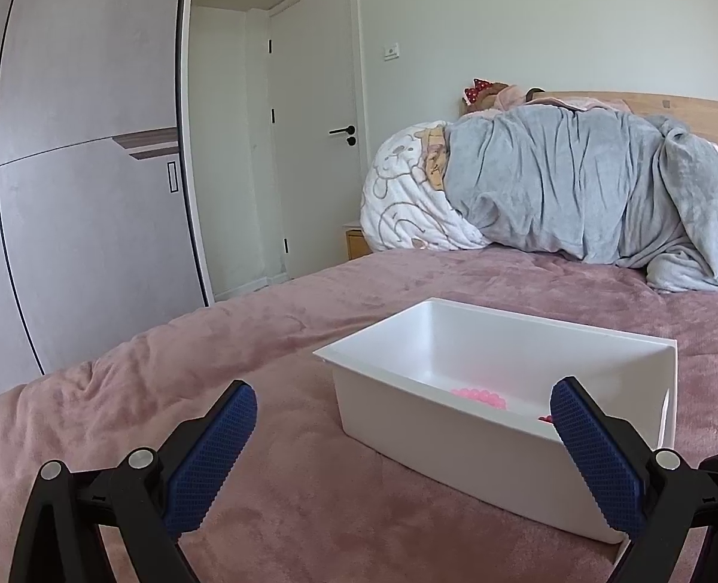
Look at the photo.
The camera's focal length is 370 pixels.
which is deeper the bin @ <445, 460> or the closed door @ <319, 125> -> the closed door
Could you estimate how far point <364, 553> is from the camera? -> 0.21 metres
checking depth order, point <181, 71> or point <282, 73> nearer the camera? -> point <181, 71>
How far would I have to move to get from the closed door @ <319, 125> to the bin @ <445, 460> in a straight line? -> 2.17 metres
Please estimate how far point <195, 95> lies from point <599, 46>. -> 2.23 metres
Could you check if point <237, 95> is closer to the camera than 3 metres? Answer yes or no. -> yes
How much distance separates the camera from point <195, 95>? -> 1.94 metres
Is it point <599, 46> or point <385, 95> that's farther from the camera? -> point <385, 95>
